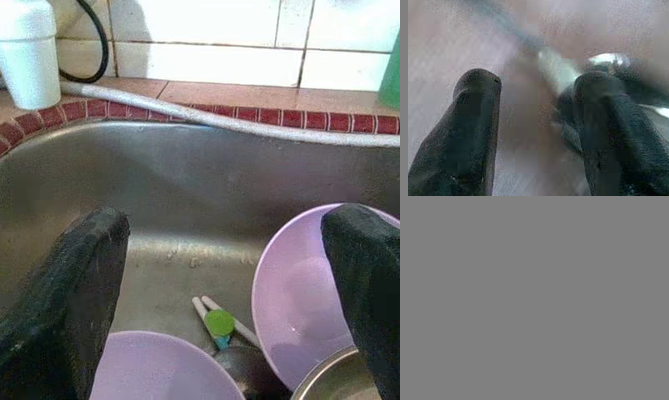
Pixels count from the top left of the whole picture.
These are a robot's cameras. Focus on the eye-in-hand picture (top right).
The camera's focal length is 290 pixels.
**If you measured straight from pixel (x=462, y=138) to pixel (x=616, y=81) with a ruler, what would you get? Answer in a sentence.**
I'd say 0.052 meters.

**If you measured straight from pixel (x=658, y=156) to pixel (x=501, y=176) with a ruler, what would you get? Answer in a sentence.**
I'd say 0.058 meters.

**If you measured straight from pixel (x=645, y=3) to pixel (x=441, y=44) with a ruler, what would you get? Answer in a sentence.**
I'd say 0.124 meters.

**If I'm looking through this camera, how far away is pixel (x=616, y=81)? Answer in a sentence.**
I'd say 0.093 meters.

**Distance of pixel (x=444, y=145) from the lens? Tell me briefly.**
Approximately 0.063 meters.

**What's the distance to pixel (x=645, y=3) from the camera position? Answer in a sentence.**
The camera is 0.177 meters from pixel (x=645, y=3).

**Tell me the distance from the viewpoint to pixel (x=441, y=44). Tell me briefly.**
Maybe 0.134 meters.

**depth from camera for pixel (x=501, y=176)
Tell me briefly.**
About 0.105 meters.

